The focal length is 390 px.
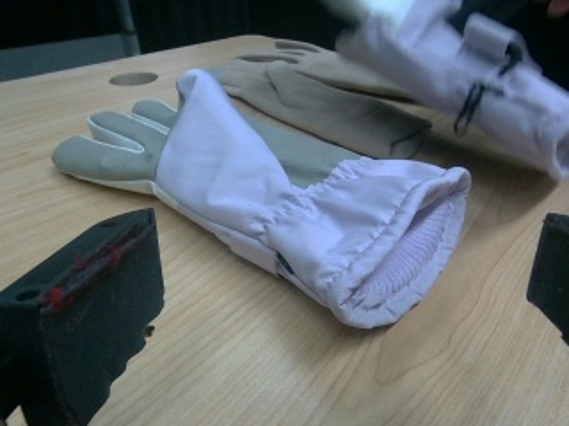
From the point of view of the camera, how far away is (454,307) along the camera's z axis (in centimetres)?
16.3

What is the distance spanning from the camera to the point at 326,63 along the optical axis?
0.437 m

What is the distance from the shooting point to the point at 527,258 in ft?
0.612

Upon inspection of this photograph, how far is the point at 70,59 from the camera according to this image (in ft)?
3.484

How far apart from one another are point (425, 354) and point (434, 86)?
15.1 cm

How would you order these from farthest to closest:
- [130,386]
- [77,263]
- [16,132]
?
1. [16,132]
2. [130,386]
3. [77,263]

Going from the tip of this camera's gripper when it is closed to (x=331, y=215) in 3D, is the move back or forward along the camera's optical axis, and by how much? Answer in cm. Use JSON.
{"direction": "forward", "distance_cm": 5.9}

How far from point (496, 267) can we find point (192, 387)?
0.148 meters

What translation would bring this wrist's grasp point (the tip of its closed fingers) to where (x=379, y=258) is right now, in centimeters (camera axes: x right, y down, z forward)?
(1.8, 0.9, 2.8)

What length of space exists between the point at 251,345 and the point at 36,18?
3.972 ft

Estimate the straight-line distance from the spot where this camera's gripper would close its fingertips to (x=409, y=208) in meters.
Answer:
0.056

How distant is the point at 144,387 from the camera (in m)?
0.138

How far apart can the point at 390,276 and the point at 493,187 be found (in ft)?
0.432

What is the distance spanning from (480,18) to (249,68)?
0.909 feet

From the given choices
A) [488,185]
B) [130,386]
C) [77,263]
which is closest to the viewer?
[77,263]

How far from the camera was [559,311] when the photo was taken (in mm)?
79

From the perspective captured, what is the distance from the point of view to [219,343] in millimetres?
153

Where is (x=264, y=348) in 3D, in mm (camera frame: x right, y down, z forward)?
(-8, 53, 150)

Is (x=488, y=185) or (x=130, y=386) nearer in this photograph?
(x=130, y=386)

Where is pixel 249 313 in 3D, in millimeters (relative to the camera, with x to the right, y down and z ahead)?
(-14, 43, 165)

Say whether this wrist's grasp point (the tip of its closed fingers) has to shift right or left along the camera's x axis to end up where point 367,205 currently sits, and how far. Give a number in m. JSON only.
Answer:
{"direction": "right", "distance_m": 0.019}

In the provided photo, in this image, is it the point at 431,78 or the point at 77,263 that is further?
the point at 431,78

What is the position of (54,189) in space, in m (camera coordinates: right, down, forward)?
(-0.142, -0.015, 0.248)

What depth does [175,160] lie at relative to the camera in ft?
0.709

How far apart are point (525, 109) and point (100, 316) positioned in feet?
0.699

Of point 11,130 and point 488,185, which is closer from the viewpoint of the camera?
point 488,185

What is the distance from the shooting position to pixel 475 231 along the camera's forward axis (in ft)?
0.672
